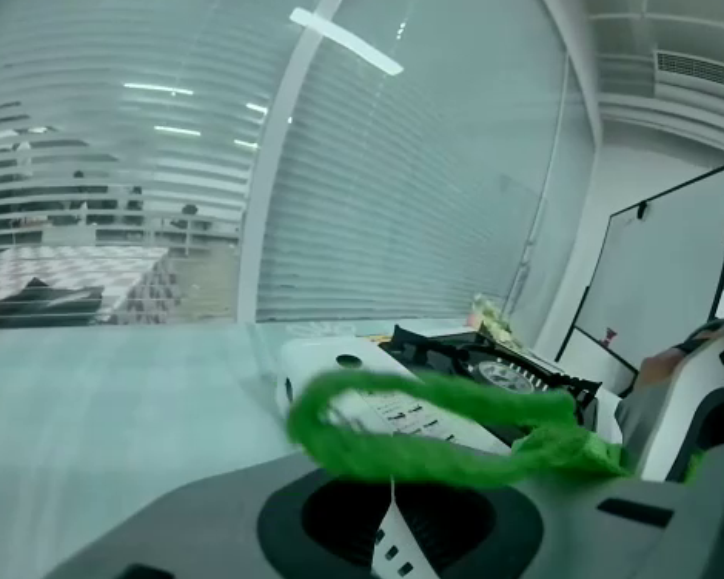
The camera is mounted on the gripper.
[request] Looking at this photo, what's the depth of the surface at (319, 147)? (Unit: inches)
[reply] 15.4in.
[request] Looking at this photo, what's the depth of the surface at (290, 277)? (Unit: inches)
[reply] 17.5in.
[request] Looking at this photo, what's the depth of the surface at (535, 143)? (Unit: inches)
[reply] 28.6in.
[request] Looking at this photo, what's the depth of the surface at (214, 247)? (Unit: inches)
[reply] 13.6in.
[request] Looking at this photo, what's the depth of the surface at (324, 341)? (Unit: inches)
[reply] 8.5in.
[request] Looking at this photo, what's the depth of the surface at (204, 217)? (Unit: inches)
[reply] 12.9in.
